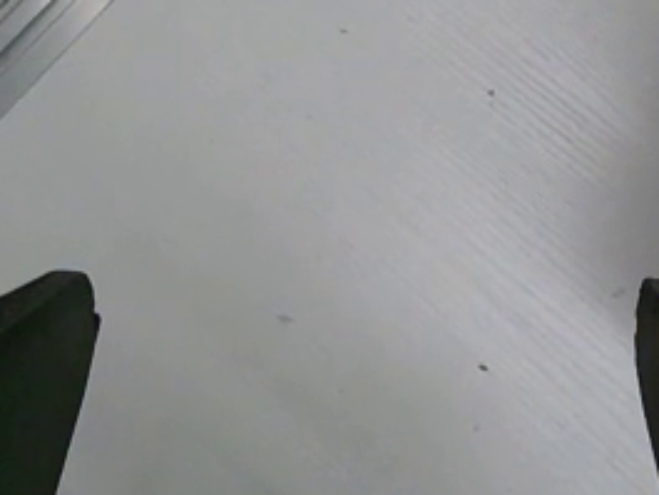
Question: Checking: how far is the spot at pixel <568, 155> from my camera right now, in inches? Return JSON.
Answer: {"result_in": 16.7}

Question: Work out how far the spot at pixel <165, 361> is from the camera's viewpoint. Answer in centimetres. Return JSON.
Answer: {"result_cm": 42.8}

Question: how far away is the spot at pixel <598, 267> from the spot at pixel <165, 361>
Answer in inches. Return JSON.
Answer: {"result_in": 7.5}

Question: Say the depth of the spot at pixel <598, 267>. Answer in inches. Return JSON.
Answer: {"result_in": 16.4}

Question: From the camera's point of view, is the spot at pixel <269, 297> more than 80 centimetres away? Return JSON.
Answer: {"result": false}

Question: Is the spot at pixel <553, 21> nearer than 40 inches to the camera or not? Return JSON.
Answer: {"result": true}

